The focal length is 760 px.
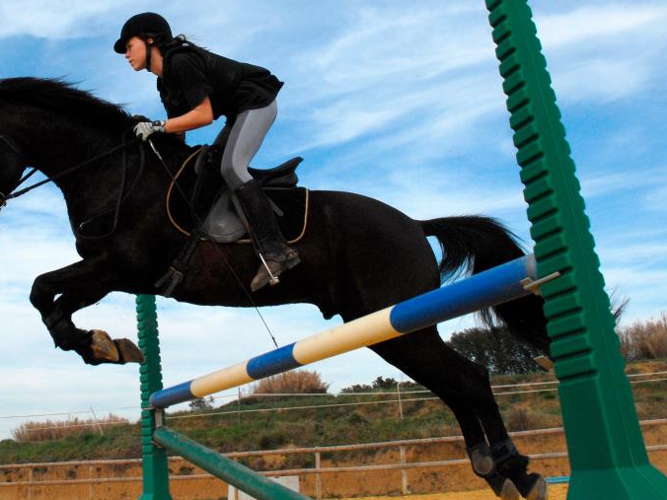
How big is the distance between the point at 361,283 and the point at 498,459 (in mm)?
873

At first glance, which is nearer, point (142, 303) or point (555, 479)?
point (142, 303)

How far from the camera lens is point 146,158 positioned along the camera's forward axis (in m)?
3.30

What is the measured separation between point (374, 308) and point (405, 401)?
14.7 metres

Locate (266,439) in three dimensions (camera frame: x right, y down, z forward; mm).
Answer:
(-1416, 4016, 15960)

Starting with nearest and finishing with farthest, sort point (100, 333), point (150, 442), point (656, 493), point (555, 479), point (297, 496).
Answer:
point (656, 493) → point (297, 496) → point (100, 333) → point (150, 442) → point (555, 479)

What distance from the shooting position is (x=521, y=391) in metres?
17.0

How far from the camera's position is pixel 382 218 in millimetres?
3286

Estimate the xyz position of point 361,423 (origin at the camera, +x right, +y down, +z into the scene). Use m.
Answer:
(0.60, 3.76, 16.47)

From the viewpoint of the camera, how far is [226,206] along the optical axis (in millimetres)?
3130

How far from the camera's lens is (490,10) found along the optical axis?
158 centimetres

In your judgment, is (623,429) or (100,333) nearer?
(623,429)

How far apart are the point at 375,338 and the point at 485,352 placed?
1750 cm

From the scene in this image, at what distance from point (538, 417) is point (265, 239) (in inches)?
512

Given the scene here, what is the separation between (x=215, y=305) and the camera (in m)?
3.18

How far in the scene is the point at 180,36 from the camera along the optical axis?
326cm

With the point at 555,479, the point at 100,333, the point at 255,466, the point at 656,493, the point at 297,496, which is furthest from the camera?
the point at 255,466

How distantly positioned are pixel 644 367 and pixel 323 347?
17.2 metres

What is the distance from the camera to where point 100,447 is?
18.2 metres

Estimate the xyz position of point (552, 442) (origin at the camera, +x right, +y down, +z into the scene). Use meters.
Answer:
(3.68, 3.25, 13.08)

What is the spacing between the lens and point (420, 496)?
8266mm

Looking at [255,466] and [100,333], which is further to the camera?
[255,466]

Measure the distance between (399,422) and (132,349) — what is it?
1339 centimetres
